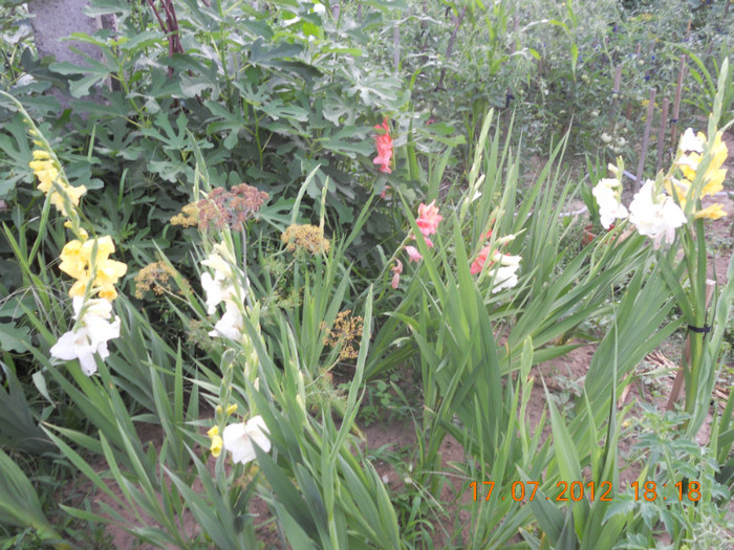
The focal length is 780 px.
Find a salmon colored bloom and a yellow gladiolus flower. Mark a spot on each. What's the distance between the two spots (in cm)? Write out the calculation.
Salmon colored bloom: pixel (384, 147), depth ≈ 226.6 cm
Yellow gladiolus flower: pixel (86, 263), depth ≈ 135.6 cm
Gap across the image ≈ 64.7 cm
Depth gap = 226.6 − 135.6 = 91.0 cm
Straight-line distance = √(gap across the image² + depth gap²) = √(64.7² + 91.0²) = 111.7 cm
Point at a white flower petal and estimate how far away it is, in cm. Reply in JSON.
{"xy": [245, 439], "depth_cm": 130.4}
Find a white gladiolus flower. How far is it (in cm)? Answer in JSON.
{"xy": [88, 334], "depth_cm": 134.2}
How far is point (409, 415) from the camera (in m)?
2.093
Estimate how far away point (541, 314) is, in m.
1.958
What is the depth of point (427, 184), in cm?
253.7
